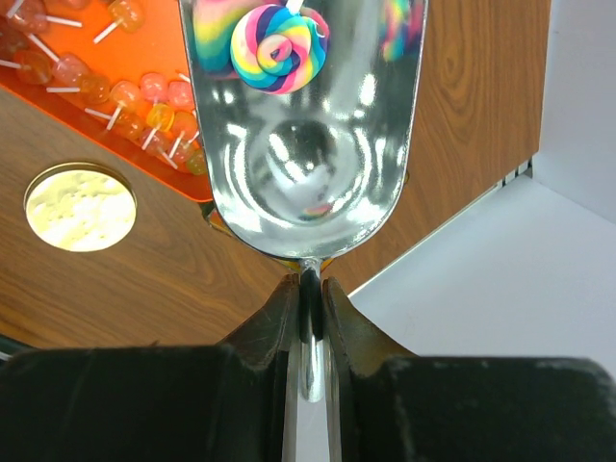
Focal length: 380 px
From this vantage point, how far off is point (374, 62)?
Roughly 10.0cm

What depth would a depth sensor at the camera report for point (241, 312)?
Roughly 50.7cm

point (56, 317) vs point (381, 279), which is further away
Point (381, 279)

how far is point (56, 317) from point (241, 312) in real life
Roughly 20.8cm

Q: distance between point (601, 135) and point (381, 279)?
Roughly 38.1cm

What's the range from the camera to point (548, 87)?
Roughly 53.6cm

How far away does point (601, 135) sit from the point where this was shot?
Roughly 51.2cm

